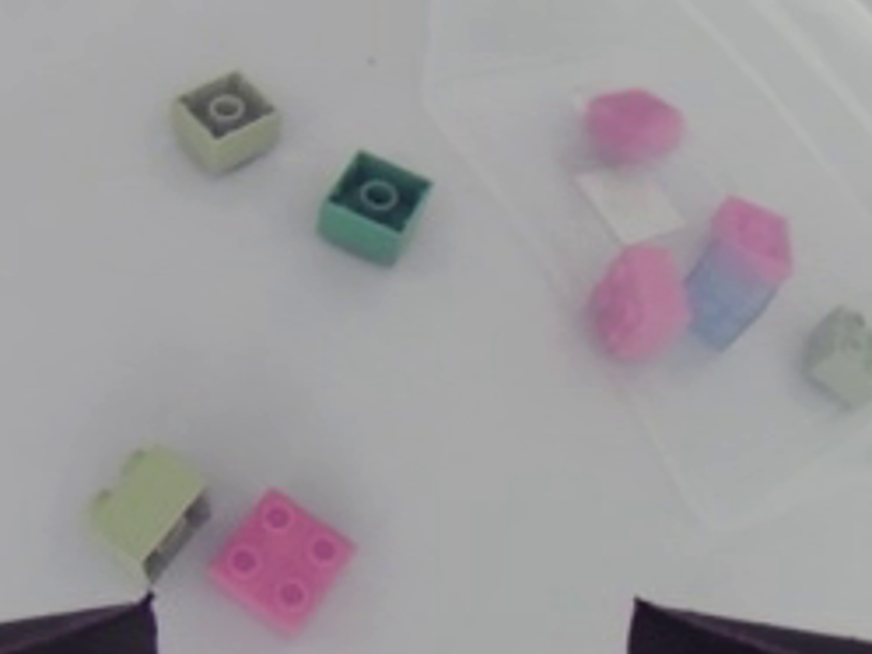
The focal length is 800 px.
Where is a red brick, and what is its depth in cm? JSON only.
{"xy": [278, 557], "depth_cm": 22.3}
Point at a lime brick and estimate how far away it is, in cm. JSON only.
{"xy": [148, 505], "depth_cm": 20.9}
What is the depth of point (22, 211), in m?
0.28
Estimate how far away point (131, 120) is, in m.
0.30
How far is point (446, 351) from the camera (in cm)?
28.4
